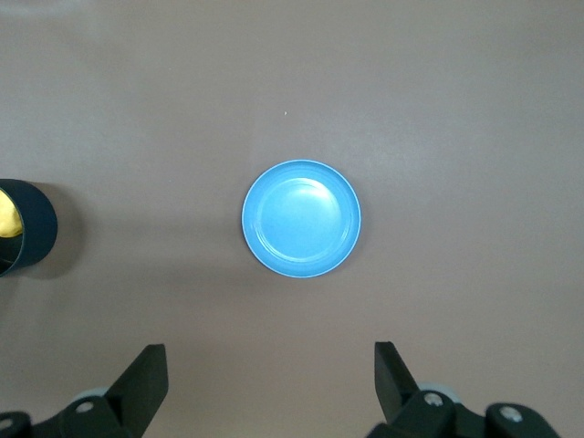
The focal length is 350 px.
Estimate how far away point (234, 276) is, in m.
0.62
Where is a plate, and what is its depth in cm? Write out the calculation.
Position in the image: (301, 214)
Opposite edges: (242, 219), (360, 219)
Span in pixels = 360 - 242 = 118 px
Physical span: about 19.6 cm
Distance = focal length * physical span / span in pixels = 350 * 19.6 / 118 = 58.1 cm
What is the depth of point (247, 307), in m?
0.63
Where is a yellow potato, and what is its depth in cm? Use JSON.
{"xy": [11, 224], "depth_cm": 58.8}
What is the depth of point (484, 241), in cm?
59.8
